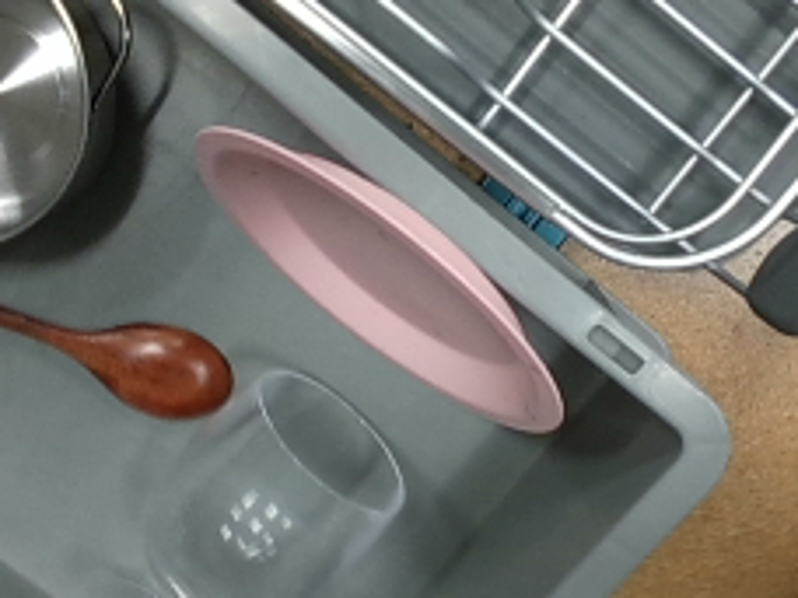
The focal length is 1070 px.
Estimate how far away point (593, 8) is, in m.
0.41
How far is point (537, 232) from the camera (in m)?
0.46
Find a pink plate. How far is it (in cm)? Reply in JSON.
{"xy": [341, 236], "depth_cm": 41.6}
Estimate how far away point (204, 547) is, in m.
0.42
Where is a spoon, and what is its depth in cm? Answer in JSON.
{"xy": [159, 368], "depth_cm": 46.6}
